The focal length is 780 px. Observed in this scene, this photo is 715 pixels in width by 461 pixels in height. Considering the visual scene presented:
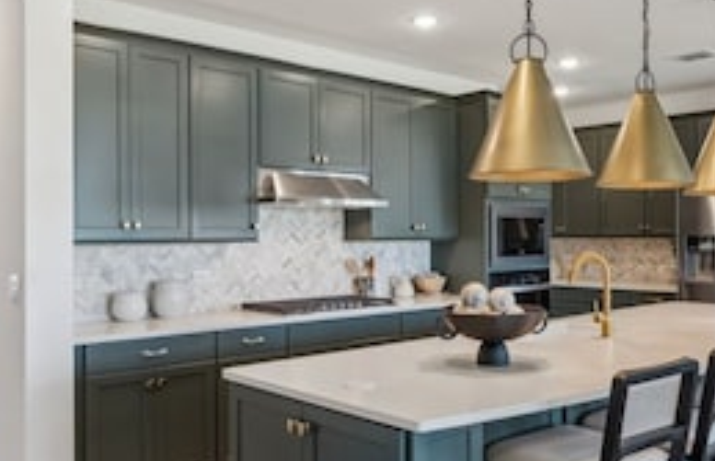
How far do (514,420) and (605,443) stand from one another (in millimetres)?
478

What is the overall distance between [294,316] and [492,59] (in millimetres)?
2411

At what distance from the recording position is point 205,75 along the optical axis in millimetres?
4397

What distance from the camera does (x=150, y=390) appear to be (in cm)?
374

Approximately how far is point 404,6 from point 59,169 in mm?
1953

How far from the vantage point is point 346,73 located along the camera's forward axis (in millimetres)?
5234

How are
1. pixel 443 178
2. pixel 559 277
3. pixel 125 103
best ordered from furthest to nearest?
1. pixel 559 277
2. pixel 443 178
3. pixel 125 103

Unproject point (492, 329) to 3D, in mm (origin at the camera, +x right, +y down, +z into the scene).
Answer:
(448, 325, 2506)

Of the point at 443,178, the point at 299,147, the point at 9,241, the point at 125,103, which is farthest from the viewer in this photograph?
the point at 443,178

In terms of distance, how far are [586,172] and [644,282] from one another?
428 cm

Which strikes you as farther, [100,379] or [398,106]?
[398,106]

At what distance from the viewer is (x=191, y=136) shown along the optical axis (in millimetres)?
4350

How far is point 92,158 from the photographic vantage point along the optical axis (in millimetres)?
3955

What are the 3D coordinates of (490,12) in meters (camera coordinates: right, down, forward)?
(0.74, -1.20, 4.27)

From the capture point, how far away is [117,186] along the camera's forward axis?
159 inches

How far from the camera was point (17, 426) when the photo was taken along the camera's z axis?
11.2 feet

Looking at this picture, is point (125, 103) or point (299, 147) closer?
point (125, 103)

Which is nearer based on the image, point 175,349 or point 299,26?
point 175,349

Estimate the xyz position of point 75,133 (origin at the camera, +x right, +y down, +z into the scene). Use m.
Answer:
(-1.35, -0.46, 3.90)

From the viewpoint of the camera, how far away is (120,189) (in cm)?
406

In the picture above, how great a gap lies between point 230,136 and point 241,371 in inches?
87.1

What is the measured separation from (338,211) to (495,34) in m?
1.61

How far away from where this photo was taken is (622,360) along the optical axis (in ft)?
8.86
